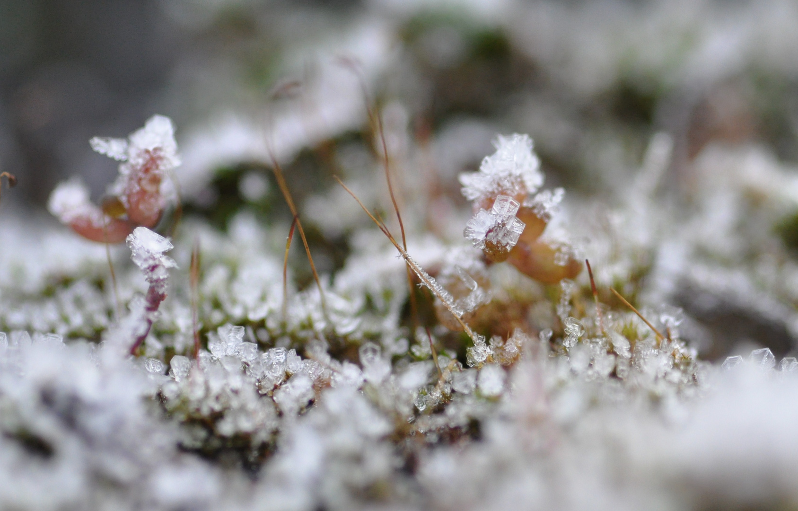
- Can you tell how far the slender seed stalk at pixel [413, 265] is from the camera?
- 3.4 cm
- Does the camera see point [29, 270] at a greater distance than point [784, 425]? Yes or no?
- Yes
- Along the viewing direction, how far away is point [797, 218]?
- 4.8 cm
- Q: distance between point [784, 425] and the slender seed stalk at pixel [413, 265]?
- 1.9 cm
